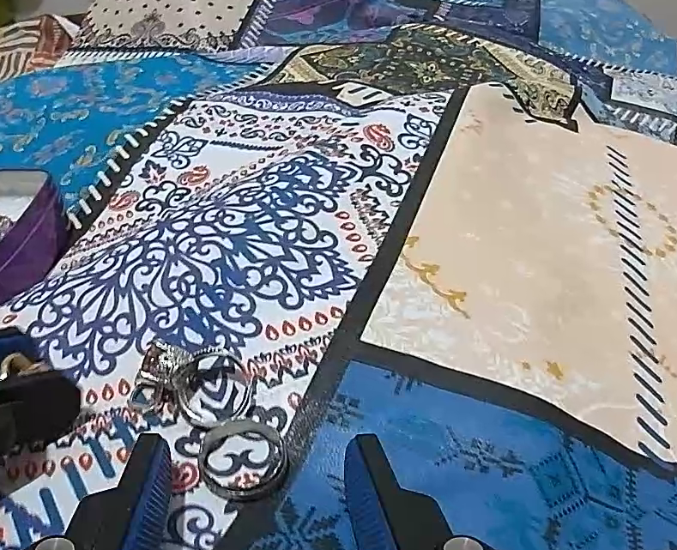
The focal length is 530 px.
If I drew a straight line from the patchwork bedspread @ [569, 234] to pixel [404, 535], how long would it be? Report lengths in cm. Approximately 17.6 cm.
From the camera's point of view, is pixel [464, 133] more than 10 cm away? Yep.
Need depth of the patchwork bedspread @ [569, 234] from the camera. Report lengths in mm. Approximately 218 mm.
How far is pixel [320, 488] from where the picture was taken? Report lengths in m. Approximately 0.116 m.
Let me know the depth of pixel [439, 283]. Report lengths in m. Approximately 0.172 m.
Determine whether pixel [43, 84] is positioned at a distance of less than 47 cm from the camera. Yep.
